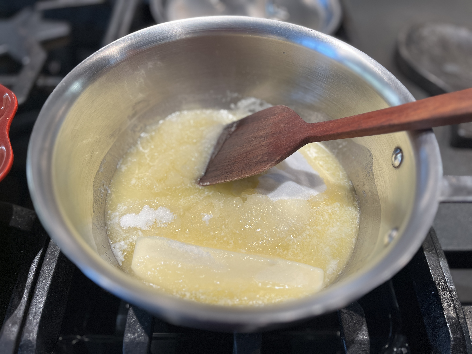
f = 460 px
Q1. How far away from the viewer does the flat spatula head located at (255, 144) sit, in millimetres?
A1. The depth is 280 millimetres.

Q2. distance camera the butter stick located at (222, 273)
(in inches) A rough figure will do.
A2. That's 10 inches.

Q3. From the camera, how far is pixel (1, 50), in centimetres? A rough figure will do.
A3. That's 37 centimetres.

